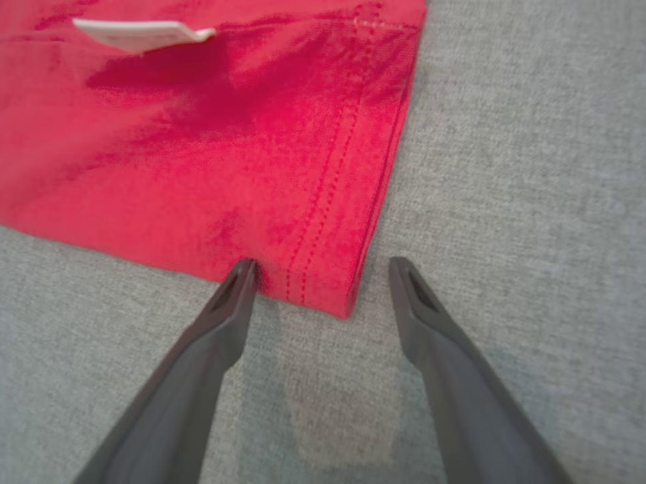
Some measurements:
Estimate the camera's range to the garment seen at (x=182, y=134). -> approx. 119 mm
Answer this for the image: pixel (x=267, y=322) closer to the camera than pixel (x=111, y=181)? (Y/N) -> Y
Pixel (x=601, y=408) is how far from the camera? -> approx. 77 mm
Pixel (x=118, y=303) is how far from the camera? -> approx. 113 mm
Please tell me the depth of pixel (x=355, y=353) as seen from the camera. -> approx. 92 mm
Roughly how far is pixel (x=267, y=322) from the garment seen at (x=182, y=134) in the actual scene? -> approx. 75 mm
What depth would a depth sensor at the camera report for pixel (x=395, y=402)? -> approx. 87 mm
